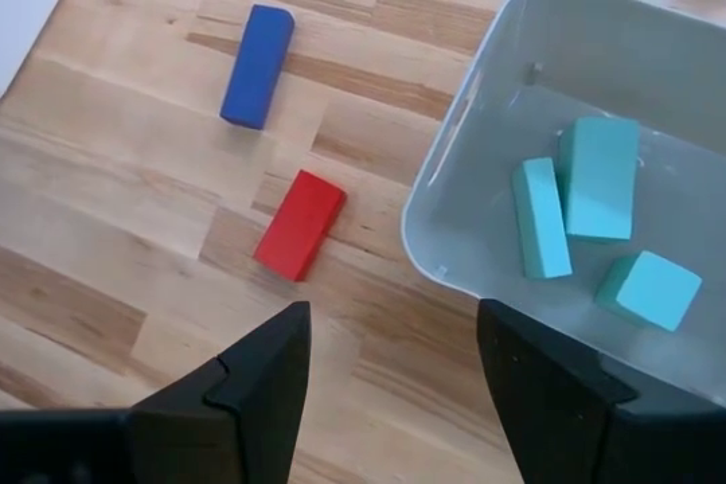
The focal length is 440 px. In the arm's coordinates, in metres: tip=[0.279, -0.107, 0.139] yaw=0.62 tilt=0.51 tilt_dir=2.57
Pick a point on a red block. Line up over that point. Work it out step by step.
Red block: at (309, 209)
Going straight down, the gripper lands at: (429, 303)
Error right in the picture ≈ -0.068 m
Error up in the picture ≈ 0.055 m
Picture right, in the arm's axes = (cos(yaw), sin(yaw)) = (cos(0.62), sin(0.62)) = (0.814, 0.581)
Picture up, in the arm's axes = (-sin(yaw), cos(yaw)) = (-0.581, 0.814)
Move = error right * picture right + error up * picture up = -0.068 * (0.814, 0.581) + 0.055 * (-0.581, 0.814) = (-0.087, 0.005) m
Target = tip + move = (0.279, -0.107) + (-0.087, 0.005) = (0.192, -0.102) m
Distance to move = sqrt((-0.087)^2 + 0.005^2) = 0.087 m
Lined up before moving (within 0.02 m)? 0.087 >= 0.02, so no
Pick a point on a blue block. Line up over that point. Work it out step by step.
Blue block: at (270, 24)
Going straight down, the gripper lands at: (429, 303)
Error right in the picture ≈ -0.094 m
Error up in the picture ≈ 0.173 m
Picture right, in the arm's axes = (cos(yaw), sin(yaw)) = (cos(0.62), sin(0.62)) = (0.814, 0.581)
Picture up, in the arm's axes = (-sin(yaw), cos(yaw)) = (-0.581, 0.814)
Move = error right * picture right + error up * picture up = -0.094 * (0.814, 0.581) + 0.173 * (-0.581, 0.814) = (-0.177, 0.086) m
Target = tip + move = (0.279, -0.107) + (-0.177, 0.086) = (0.102, -0.021) m
Distance to move = sqrt((-0.177)^2 + 0.086^2) = 0.197 m
Lined up before moving (within 0.02 m)? 0.197 >= 0.02, so no
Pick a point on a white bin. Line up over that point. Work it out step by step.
White bin: at (581, 58)
Going straight down, the gripper lands at: (429, 303)
Error right in the picture ≈ 0.081 m
Error up in the picture ≈ 0.123 m
Picture right, in the arm's axes = (cos(yaw), sin(yaw)) = (cos(0.62), sin(0.62)) = (0.814, 0.581)
Picture up, in the arm's axes = (-sin(yaw), cos(yaw)) = (-0.581, 0.814)
Move = error right * picture right + error up * picture up = 0.081 * (0.814, 0.581) + 0.123 * (-0.581, 0.814) = (-0.006, 0.147) m
Target = tip + move = (0.279, -0.107) + (-0.006, 0.147) = (0.273, 0.040) m
Distance to move = sqrt((-0.006)^2 + 0.147^2) = 0.147 m
Lined up before moving (within 0.02 m)? 0.147 >= 0.02, so no
